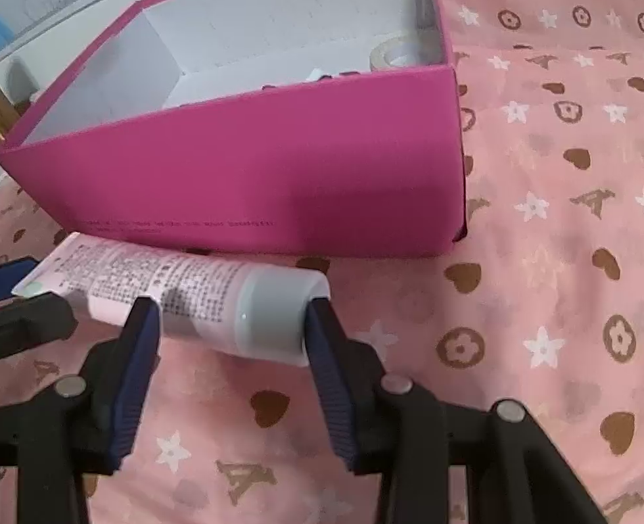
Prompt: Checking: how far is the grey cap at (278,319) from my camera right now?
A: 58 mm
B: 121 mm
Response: B

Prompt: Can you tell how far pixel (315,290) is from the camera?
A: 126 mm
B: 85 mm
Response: A

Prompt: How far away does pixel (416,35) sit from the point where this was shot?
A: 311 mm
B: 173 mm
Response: A

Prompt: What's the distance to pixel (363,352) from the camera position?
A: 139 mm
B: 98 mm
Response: B

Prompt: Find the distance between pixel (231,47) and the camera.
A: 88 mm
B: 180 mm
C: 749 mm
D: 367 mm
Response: D

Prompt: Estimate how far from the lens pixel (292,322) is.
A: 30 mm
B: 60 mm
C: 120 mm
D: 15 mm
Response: C

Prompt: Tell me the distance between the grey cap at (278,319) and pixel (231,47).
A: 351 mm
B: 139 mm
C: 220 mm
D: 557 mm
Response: A

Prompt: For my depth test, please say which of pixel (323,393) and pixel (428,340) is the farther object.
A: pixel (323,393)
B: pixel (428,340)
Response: B

